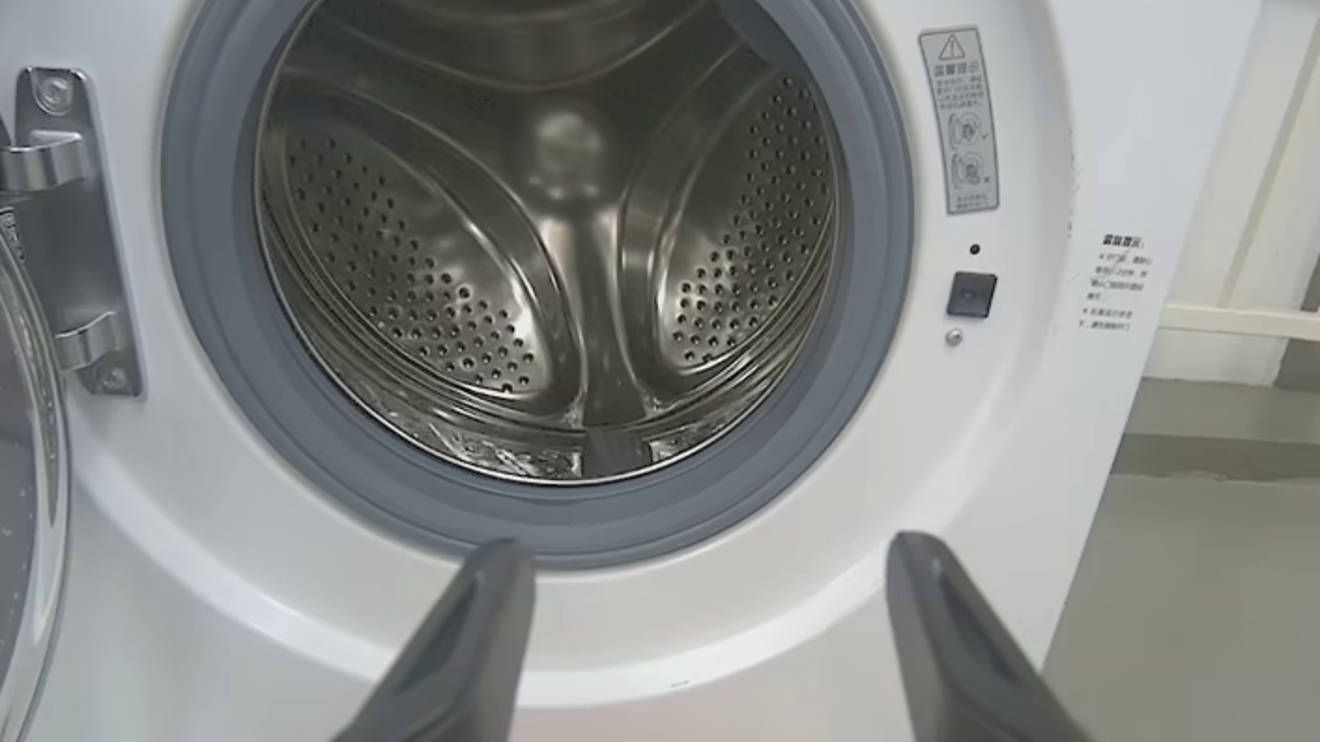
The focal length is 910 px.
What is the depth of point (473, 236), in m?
0.790
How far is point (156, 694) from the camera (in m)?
0.496
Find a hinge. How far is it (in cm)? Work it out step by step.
Location: (45, 185)
Edge pixels: (20, 81), (73, 372)
Span in the image = sqrt((73 - 20)**2 + (372 - 81)**2) = 296 px
Physical span ~ 12.3 cm
Distance from the camera = focal length * physical span / span in the image = 910 * 12.3 / 296 = 37.8 cm
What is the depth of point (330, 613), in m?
0.508
